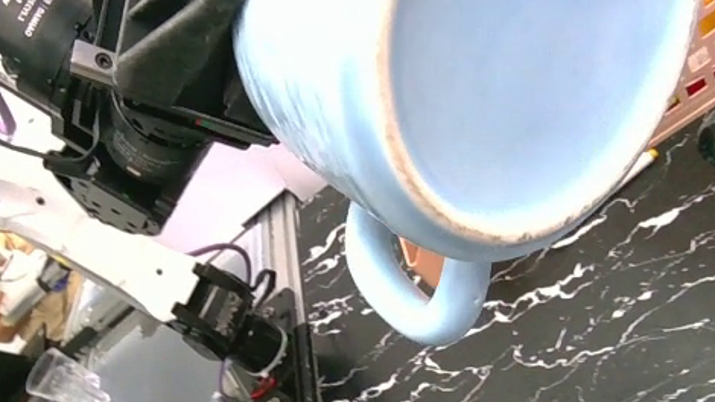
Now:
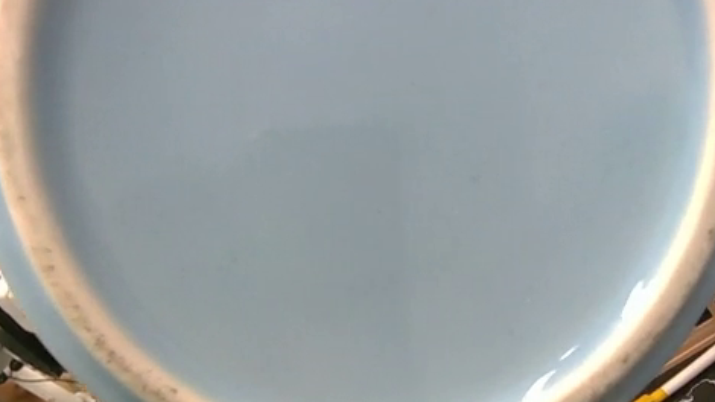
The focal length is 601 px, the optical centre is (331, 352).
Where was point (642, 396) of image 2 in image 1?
hidden
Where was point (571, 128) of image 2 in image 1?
out of view
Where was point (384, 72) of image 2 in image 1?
out of view
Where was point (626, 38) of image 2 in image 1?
out of view
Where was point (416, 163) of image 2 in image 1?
out of view
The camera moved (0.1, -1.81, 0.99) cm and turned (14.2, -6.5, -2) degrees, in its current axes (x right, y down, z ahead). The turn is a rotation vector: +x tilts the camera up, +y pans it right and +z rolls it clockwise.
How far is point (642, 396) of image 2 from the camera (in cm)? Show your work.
Same point in image 1: hidden, so can't triangulate
Depth by eye ≈ 48.1 cm
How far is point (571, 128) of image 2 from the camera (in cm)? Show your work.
Same point in image 1: out of view, so can't triangulate
Depth by eye ≈ 7.4 cm
